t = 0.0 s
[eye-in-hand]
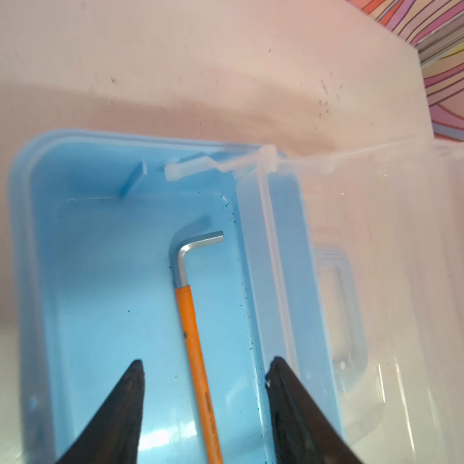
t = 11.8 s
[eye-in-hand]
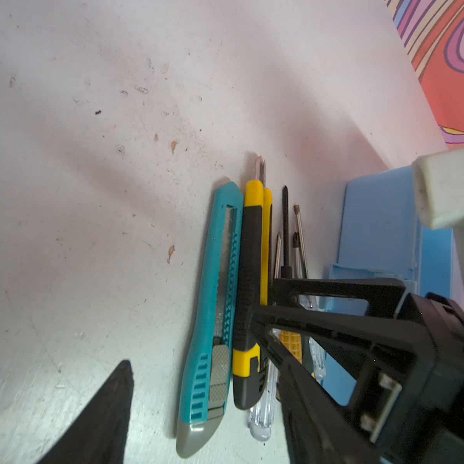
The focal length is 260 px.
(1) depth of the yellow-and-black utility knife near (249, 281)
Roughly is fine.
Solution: roughly 18 centimetres
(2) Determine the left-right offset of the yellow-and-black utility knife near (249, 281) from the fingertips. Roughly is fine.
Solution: right 3 centimetres
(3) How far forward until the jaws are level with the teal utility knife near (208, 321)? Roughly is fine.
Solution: roughly 6 centimetres
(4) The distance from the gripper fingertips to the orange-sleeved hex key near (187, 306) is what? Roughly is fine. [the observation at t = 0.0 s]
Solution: roughly 10 centimetres
